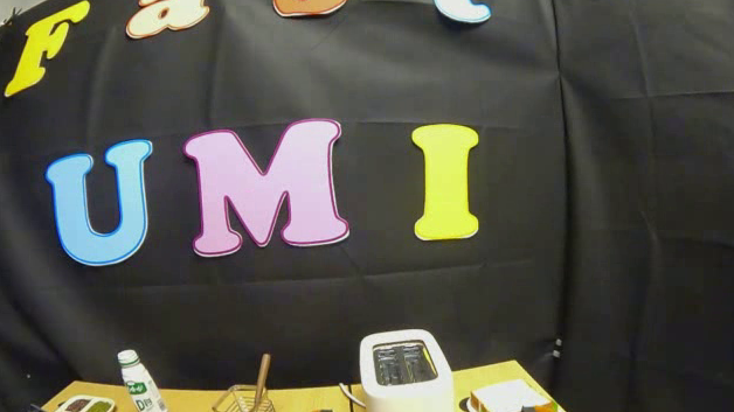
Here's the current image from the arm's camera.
**In this photo, does the sandwich at (506, 402) lie less than 120 centimetres from the point the shot was taken from? Return a boolean.**
True

**The surface at (228, 351) is how far from the camera? No need to be exact.**
About 85 centimetres.

**In this image, is the surface at (655, 163) over 40 centimetres away from the camera? Return a boolean.**
True

**What depth does the camera see the surface at (251, 278) at? No need to be exact.**
About 87 centimetres.

**How much distance separates the camera from the surface at (253, 223)? No need to be exact.**
About 88 centimetres.

**Could you check which is nearer to the camera, the surface at (707, 315) or the surface at (609, 229)?**
The surface at (707, 315).

